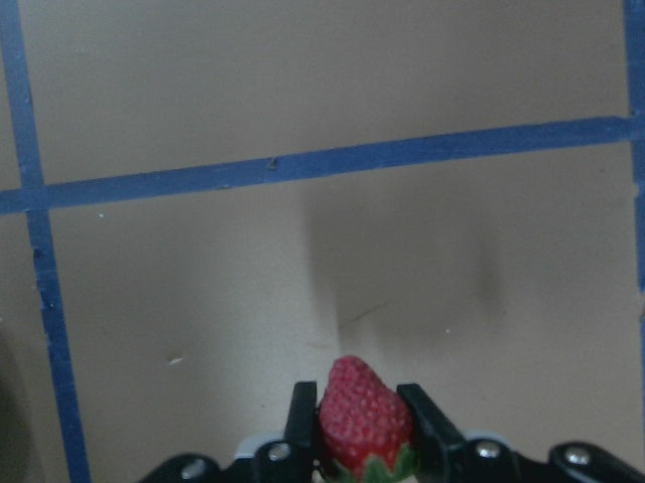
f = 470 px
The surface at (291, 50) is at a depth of 17.8 centimetres.
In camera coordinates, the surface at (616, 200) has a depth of 17.4 centimetres.
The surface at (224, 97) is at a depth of 18.2 centimetres.
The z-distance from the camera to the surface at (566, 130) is 17.3 centimetres.
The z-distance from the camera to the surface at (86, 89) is 18.6 centimetres.
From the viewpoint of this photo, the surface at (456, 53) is 17.3 centimetres away.
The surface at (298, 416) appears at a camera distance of 13.4 centimetres.
